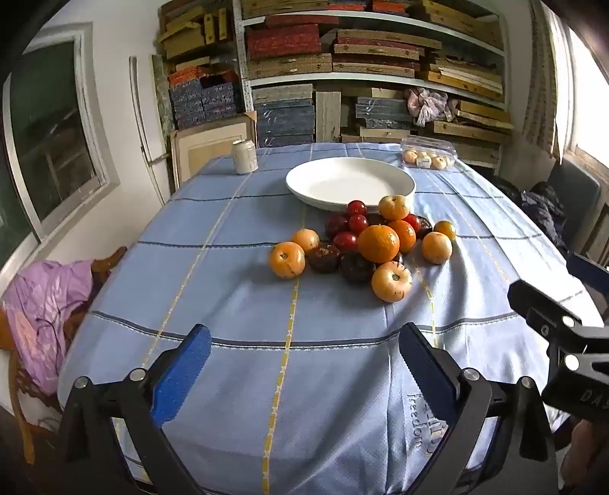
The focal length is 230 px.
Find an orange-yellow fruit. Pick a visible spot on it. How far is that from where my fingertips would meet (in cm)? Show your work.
Where the fingertips would meet: at (305, 320), depth ~ 13.1 cm
Orange-yellow fruit: at (379, 241), depth ~ 24.2 cm
Forward = object depth - fingertip depth = 24.2 - 13.1 = 11.1 cm
Right of the fingertips ~ 7.9 cm
Down from the fingertips ~ -5.4 cm
Distance = sqrt(forward**2 + right**2 + down**2) = sqrt(11.1**2 + 7.9**2 + (-5.4)**2) = 14.7 cm
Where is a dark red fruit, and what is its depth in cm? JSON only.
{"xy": [358, 222], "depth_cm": 29.8}
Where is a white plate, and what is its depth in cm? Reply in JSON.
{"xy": [328, 184], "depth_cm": 47.5}
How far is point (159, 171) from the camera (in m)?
1.343
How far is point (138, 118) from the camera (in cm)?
101.0
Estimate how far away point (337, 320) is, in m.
0.237
